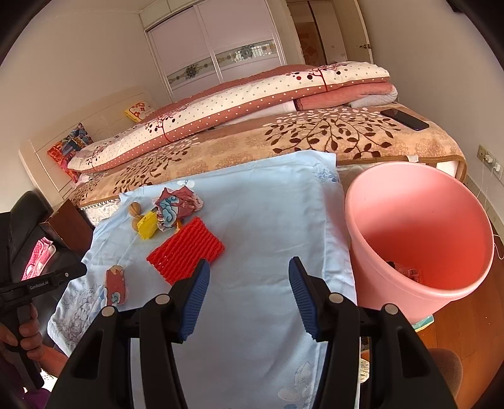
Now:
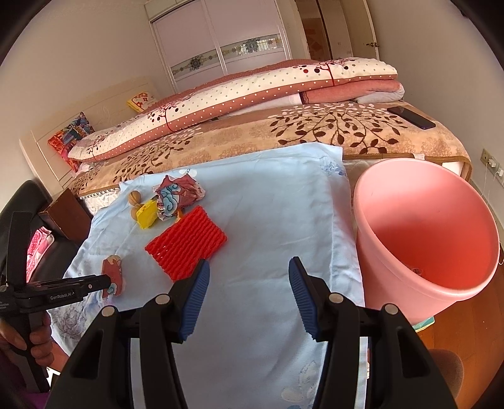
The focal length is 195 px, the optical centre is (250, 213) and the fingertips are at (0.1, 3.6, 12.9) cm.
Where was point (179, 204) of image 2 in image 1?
[178, 216]
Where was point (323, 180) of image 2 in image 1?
[316, 187]
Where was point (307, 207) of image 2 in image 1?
[301, 214]
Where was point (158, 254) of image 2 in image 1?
[160, 263]
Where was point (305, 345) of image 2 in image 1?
[300, 347]
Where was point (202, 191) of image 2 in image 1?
[199, 201]
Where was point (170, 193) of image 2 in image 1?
[169, 205]
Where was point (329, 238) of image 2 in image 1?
[321, 244]
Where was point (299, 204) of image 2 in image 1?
[293, 212]
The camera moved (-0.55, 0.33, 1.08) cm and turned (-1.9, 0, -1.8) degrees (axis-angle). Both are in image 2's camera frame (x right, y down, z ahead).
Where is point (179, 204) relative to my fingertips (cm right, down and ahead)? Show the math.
In image 1: (178, 216)
Lens distortion: small
With the camera's turn undone = (178, 216) rotated by (1.9, 0, 1.8) degrees = (178, 207)
Parallax in y = 207 − 204 = 3 px, too small to triangulate
Depth ≈ 28.9 cm
Right of the camera ≈ -11.0 cm
Down from the camera ≈ -1.4 cm
Offset = (right, down, depth) − fingertips = (-11.0, -1.4, 28.9) − (0.1, 3.6, 12.9) = (-11.1, -5.0, 16.0) cm
Between the fingers? no
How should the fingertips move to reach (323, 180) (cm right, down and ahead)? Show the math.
In image 1: (316, 187)
Lens distortion: small
With the camera's turn undone = (316, 187) rotated by (1.9, 0, 1.8) degrees = (317, 182)
Parallax in x = 317 − 323 = -6 px, too small to triangulate
Depth ≈ 27.0 cm
Right of the camera ≈ 10.7 cm
Down from the camera ≈ -4.9 cm
Offset = (right, down, depth) − fingertips = (10.7, -4.9, 27.0) − (0.1, 3.6, 12.9) = (10.6, -8.5, 14.1) cm
Between the fingers? no
